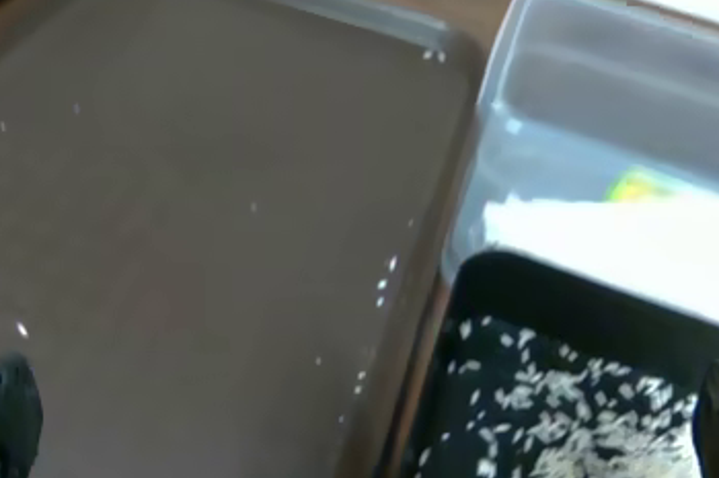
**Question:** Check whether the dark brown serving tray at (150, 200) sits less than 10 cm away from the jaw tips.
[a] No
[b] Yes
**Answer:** [a] No

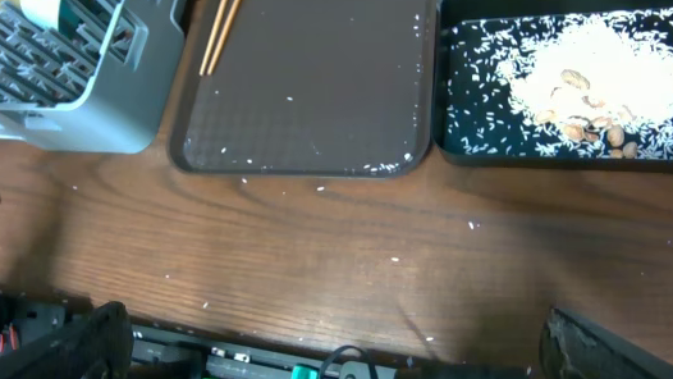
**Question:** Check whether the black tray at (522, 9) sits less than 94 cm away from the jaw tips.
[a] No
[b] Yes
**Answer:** [b] Yes

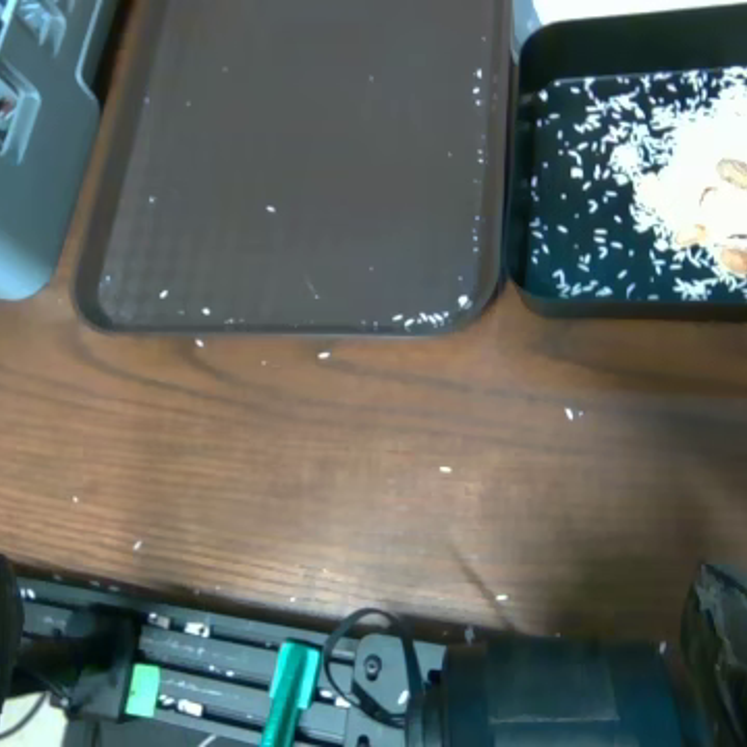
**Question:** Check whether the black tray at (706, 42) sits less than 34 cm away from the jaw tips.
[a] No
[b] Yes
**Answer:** [a] No

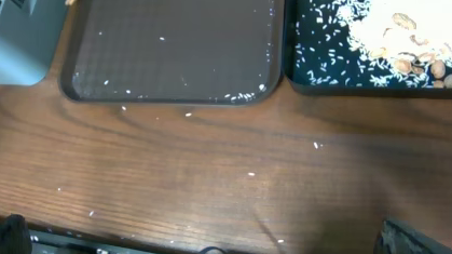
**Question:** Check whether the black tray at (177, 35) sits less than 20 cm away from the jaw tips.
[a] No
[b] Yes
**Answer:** [a] No

